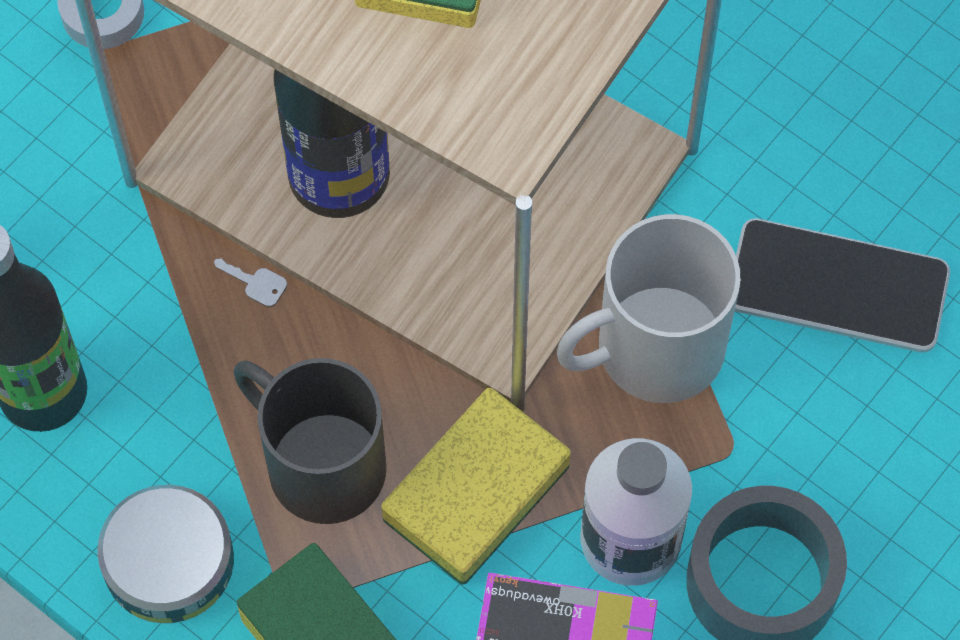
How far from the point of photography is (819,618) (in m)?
1.714

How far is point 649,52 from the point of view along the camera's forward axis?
6.318 ft

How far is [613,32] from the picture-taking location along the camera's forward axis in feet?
5.152

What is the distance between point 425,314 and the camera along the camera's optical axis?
1.833 m

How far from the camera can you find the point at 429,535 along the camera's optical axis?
68.97 inches

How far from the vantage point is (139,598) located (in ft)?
5.682

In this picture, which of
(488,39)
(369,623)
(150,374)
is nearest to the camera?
(488,39)

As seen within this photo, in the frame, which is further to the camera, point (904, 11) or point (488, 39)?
point (904, 11)

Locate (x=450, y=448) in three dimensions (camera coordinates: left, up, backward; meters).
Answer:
(0.019, -0.083, -1.775)

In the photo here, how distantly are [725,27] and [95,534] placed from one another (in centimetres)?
56.7

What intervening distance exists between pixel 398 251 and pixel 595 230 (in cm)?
13.4

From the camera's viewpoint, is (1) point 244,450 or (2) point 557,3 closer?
(2) point 557,3

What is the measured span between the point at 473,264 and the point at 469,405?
0.099m

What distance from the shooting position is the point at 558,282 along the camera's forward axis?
1842 millimetres

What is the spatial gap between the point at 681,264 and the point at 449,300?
0.158 meters

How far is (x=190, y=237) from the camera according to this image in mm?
1867

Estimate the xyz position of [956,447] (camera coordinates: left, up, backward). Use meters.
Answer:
(-0.315, -0.084, -1.809)

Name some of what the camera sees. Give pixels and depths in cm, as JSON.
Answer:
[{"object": "mug", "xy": [319, 434], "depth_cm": 180.6}, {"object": "bottle", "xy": [635, 511], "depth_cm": 167.2}]
